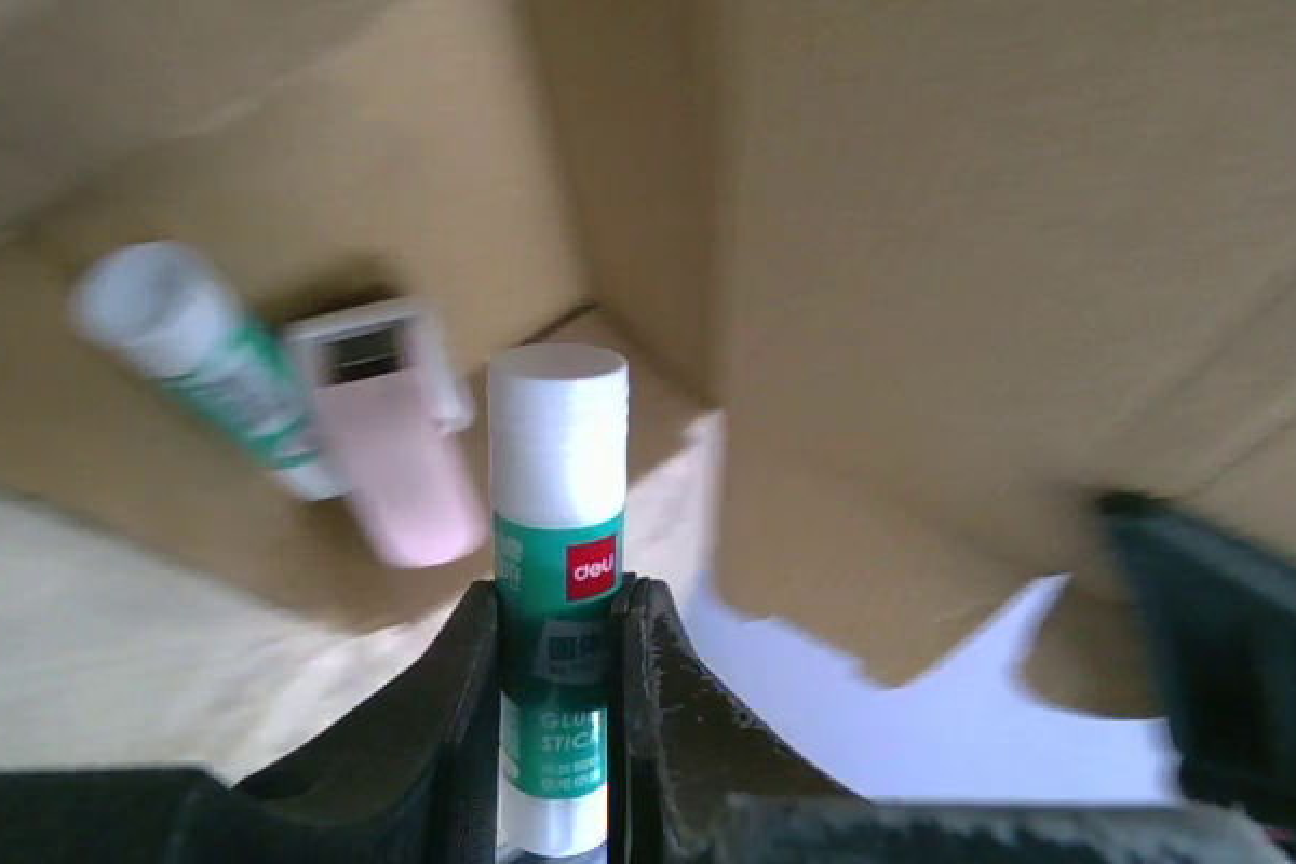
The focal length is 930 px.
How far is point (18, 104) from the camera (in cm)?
8.0
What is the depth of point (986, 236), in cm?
13.3
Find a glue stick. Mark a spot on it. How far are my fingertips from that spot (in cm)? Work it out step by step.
Where the fingertips would meet: at (575, 593), depth ≈ 14.8 cm
Glue stick: at (156, 312), depth ≈ 15.0 cm
Ahead = object depth - fingertip depth = 15.0 - 14.8 = 0.2 cm
Right of the fingertips ≈ -6.8 cm
Down from the fingertips ≈ -4.5 cm
Total distance = sqrt(ahead^2 + right^2 + down^2) = sqrt(0.2^2 + (-6.8)^2 + (-4.5)^2) = 8.2 cm
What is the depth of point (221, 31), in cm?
9.3
